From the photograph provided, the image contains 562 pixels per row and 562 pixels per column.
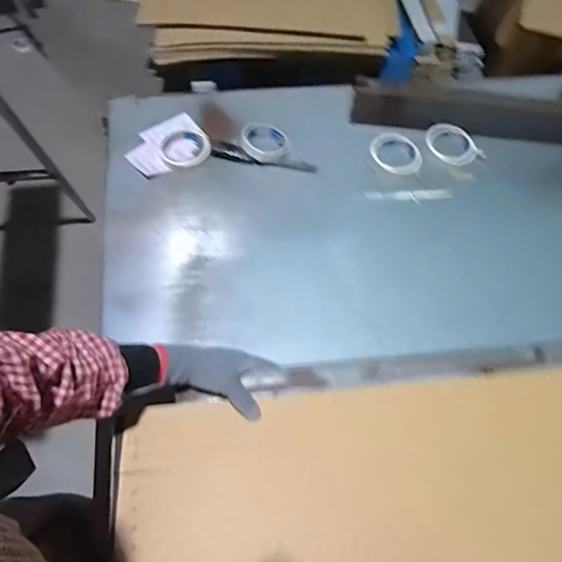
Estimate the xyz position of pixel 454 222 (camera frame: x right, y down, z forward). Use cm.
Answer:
(29.8, -10.1, 80.3)

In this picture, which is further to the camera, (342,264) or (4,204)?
(4,204)

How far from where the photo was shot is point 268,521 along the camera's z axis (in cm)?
50.6

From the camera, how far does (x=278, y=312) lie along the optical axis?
739mm

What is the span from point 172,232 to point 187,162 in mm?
157

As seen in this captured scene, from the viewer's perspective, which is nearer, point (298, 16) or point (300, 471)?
point (300, 471)

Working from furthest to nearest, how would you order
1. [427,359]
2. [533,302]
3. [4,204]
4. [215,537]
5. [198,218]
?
[4,204] → [198,218] → [533,302] → [427,359] → [215,537]

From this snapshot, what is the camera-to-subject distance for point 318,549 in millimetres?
498

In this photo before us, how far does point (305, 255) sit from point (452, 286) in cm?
23.9

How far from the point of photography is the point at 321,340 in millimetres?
715

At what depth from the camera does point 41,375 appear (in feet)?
1.253

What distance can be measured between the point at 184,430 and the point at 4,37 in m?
2.585

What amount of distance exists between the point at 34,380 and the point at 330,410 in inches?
13.70

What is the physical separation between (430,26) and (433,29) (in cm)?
2.6

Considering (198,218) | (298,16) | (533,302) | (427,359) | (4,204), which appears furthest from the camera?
(298,16)

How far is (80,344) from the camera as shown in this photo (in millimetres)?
450

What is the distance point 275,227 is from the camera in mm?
792

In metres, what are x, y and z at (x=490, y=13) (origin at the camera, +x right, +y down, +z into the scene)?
(0.920, -1.173, 2.069)

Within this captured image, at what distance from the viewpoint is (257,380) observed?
22.96 inches

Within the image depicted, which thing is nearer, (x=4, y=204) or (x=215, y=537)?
(x=215, y=537)

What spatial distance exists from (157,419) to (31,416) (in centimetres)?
19.3

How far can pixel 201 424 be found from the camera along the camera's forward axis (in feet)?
1.821

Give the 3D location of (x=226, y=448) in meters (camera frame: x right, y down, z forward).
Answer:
(-0.065, 0.200, 0.544)
